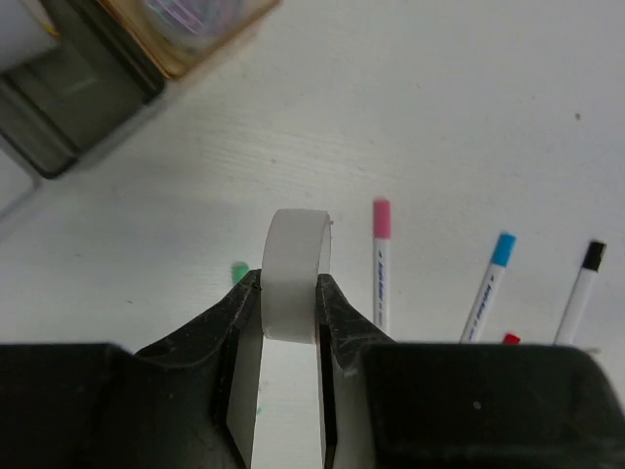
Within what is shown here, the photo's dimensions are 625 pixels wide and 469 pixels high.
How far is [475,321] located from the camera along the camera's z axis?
35.6 centimetres

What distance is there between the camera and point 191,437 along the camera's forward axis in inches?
2.53

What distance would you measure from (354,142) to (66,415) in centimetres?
28.9

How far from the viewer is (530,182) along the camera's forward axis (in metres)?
0.35

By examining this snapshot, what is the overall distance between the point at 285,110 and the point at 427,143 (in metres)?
0.12

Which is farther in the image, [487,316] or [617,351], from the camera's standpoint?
[617,351]

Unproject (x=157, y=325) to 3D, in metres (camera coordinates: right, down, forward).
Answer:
(-0.110, 0.065, 0.285)

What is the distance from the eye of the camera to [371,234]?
319 millimetres

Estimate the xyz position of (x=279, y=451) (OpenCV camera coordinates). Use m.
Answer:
(-0.022, 0.186, 0.331)

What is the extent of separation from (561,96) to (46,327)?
1.524ft

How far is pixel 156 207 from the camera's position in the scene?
0.888ft

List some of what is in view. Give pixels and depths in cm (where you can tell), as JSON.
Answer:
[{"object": "white table", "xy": [439, 117], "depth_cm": 31.8}, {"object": "blurred round tub", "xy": [181, 12]}, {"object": "amber box", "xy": [213, 46], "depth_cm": 20.6}, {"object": "small clear tape roll", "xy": [298, 239]}, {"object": "containers", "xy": [88, 92], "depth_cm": 24.6}]

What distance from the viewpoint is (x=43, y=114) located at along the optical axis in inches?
9.47

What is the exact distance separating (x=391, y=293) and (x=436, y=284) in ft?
0.15

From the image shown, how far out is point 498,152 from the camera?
1.112ft

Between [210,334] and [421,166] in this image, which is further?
[421,166]

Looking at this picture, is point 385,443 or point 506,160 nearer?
point 385,443

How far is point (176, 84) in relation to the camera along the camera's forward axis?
26.0 centimetres
